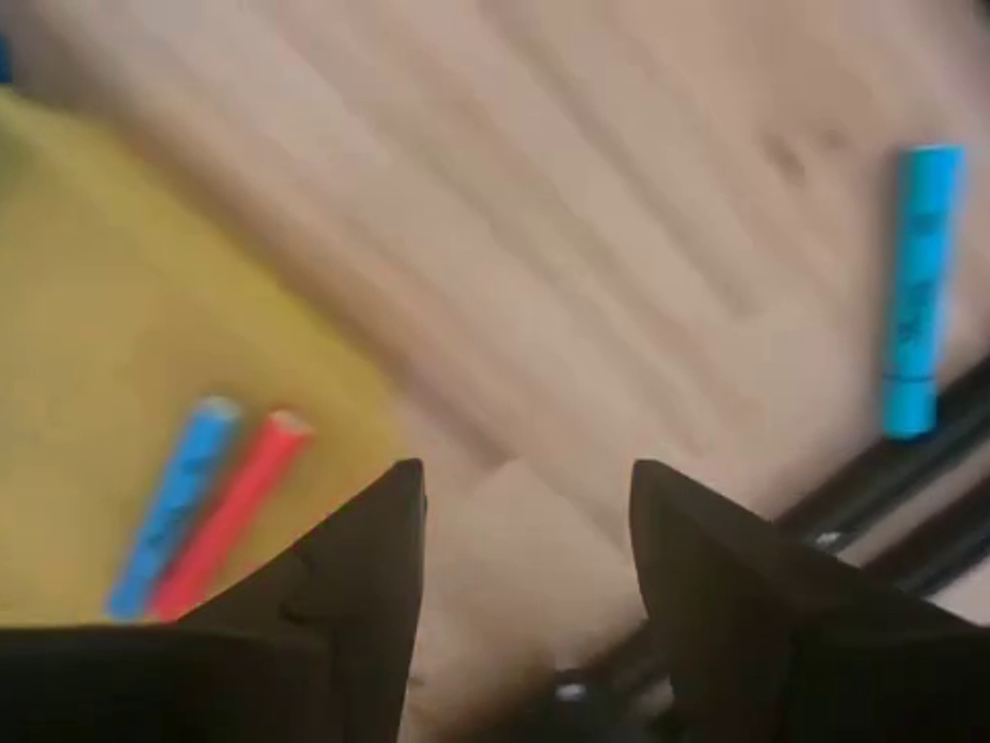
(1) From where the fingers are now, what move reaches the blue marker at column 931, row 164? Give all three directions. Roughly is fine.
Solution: Right 164 millimeters, then up 43 millimeters, then forward 165 millimeters
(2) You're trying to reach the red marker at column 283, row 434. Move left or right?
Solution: Left
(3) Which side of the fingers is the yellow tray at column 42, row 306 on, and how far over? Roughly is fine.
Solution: Left 185 millimeters
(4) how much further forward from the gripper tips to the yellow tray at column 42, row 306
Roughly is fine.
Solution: Approximately 167 millimeters
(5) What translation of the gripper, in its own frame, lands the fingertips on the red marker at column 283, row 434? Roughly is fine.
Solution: Left 87 millimeters, then down 64 millimeters, then forward 154 millimeters
